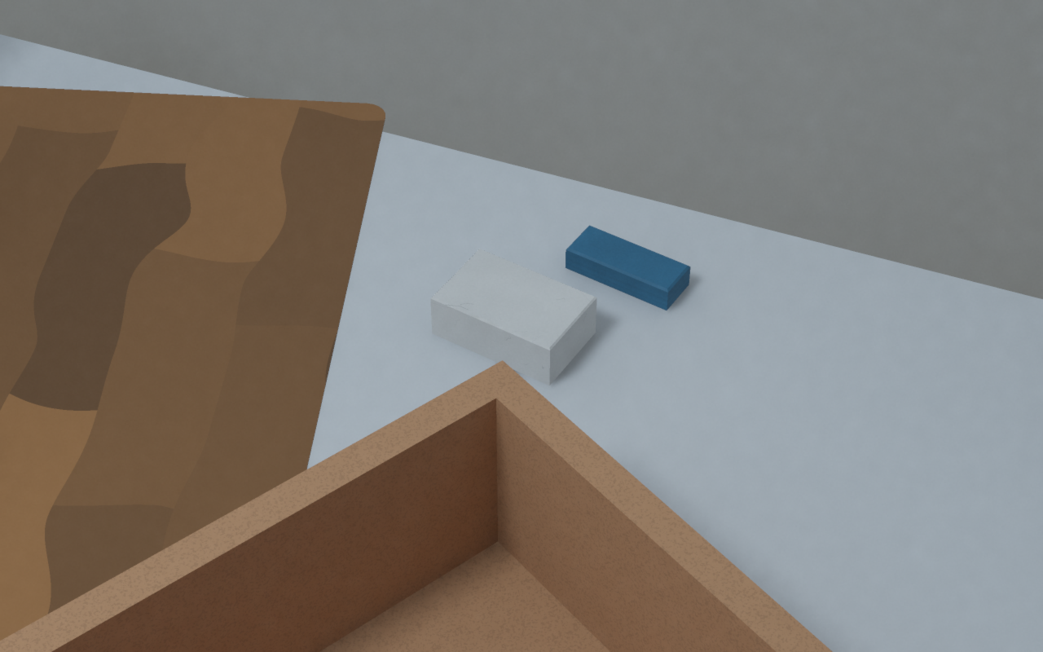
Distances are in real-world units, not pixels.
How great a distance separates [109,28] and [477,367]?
567 millimetres

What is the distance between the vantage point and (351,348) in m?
0.679

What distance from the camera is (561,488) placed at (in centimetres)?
54.5

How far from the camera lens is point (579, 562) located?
1.831 feet

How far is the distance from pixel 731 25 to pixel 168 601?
550mm

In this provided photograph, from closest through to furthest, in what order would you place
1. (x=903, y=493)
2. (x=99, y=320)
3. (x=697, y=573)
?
(x=697, y=573) → (x=903, y=493) → (x=99, y=320)

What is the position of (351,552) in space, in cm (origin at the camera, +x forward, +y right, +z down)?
(55.0, -5.4, 7.2)

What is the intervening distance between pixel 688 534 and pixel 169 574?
0.153 meters

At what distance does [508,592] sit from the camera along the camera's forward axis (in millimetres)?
587

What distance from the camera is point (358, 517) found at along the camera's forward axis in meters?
0.541

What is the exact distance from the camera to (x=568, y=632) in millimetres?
575

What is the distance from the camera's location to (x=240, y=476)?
62.9 cm

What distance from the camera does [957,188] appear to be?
956 mm

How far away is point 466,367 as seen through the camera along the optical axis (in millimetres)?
671

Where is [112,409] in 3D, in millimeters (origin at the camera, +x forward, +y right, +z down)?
(654, -155, 32)

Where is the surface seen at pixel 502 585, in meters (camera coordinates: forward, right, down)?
(0.589, -0.007, 0.089)

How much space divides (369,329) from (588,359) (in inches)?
3.49

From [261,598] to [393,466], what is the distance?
5.8 centimetres

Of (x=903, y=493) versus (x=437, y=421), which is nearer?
(x=437, y=421)

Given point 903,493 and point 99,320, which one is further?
point 99,320

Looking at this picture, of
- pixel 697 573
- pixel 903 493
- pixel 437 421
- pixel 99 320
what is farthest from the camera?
pixel 99 320

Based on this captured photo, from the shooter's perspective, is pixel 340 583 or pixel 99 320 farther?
pixel 99 320

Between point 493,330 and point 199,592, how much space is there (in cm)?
19.0
